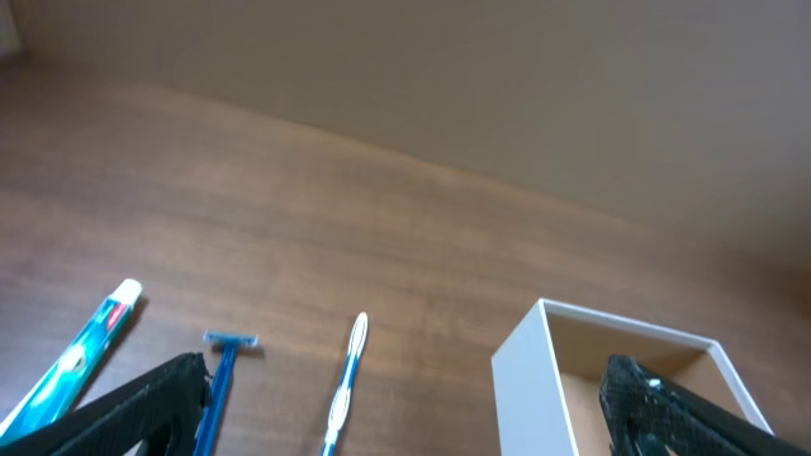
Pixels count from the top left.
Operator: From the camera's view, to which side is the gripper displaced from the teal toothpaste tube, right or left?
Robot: right
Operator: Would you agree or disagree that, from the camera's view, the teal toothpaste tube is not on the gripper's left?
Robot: disagree
